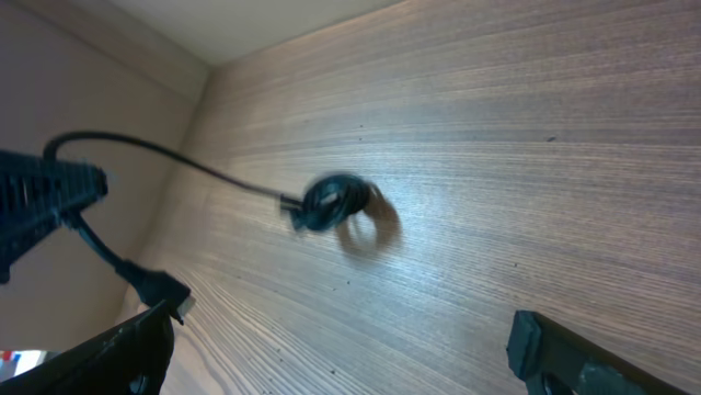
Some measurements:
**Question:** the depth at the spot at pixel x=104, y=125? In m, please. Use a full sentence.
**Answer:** The distance from the camera to the spot at pixel x=104, y=125 is 0.815 m.

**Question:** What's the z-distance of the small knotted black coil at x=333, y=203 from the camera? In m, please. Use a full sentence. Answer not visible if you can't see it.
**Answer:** Relative to the camera, the small knotted black coil at x=333, y=203 sits at a depth of 0.412 m.

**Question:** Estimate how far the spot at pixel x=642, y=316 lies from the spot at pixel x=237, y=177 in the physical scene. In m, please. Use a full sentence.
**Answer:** A string stretched from the spot at pixel x=237, y=177 to the spot at pixel x=642, y=316 would measure 0.625 m.

